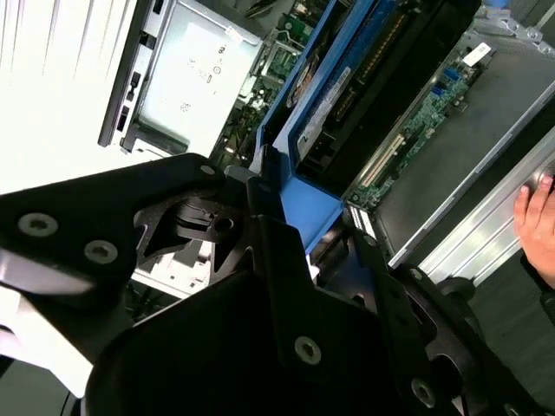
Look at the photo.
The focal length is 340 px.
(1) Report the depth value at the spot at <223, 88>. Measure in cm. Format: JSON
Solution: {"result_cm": 31.1}
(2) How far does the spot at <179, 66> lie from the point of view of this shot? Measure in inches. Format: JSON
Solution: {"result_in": 11.9}
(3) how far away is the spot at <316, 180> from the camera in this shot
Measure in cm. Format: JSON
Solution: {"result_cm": 13.6}
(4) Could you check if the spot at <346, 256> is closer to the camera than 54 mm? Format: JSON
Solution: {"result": false}
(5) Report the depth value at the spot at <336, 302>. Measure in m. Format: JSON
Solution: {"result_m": 0.088}
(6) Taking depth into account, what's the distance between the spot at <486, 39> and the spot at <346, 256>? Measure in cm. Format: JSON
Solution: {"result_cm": 40.0}
